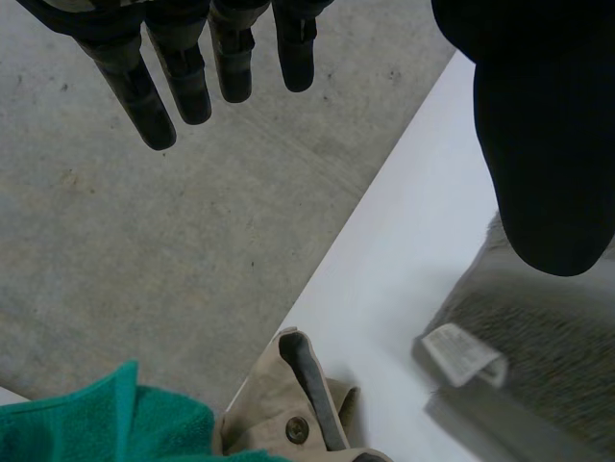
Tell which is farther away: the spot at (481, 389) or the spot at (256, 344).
spot at (256, 344)

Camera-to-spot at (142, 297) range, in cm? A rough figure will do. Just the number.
61

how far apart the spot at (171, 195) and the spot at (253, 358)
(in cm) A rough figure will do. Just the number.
31

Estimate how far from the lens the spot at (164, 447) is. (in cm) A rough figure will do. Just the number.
23

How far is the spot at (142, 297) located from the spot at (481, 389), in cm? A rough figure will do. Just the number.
54

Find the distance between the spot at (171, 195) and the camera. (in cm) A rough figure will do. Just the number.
61

